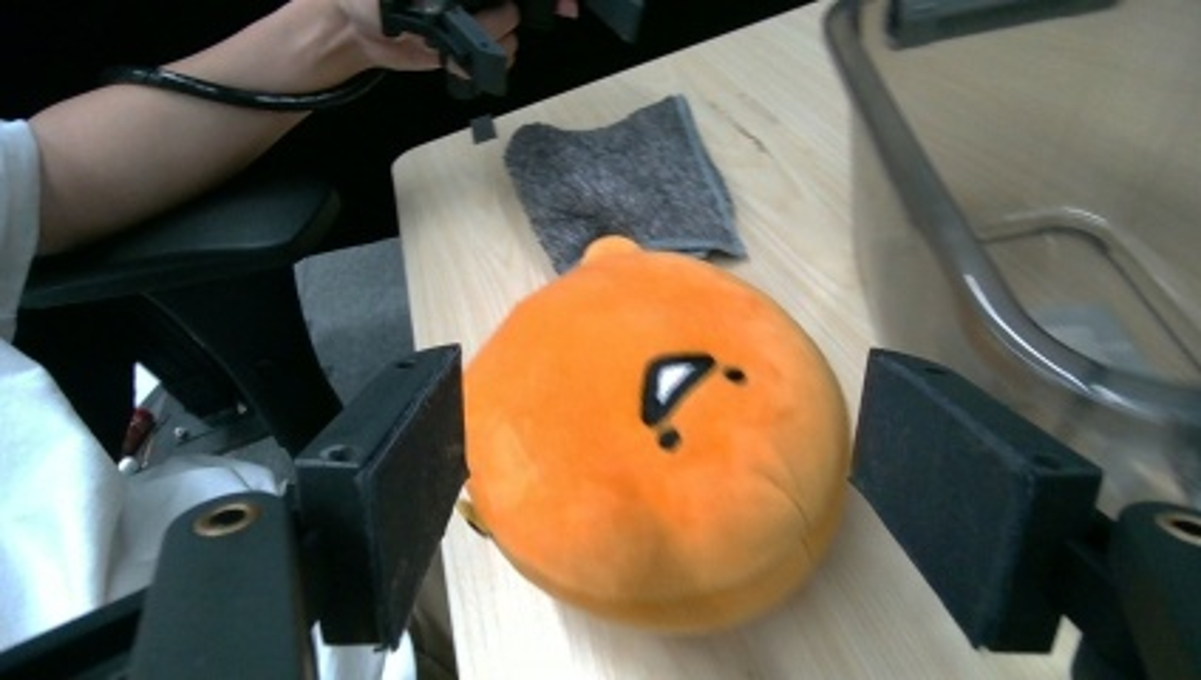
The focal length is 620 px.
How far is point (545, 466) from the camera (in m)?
0.184
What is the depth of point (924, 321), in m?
0.219
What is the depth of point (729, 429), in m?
0.164
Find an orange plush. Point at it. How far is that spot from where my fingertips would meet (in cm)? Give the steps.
Where the fingertips would meet: pixel (649, 376), depth ≈ 11.2 cm
Orange plush: pixel (661, 429), depth ≈ 16.7 cm
Ahead = object depth - fingertip depth = 16.7 - 11.2 = 5.5 cm
Right of the fingertips ≈ 0.8 cm
Down from the fingertips ≈ 1.8 cm
Distance = sqrt(ahead^2 + right^2 + down^2) = sqrt(5.5^2 + 0.8^2 + 1.8^2) = 5.8 cm
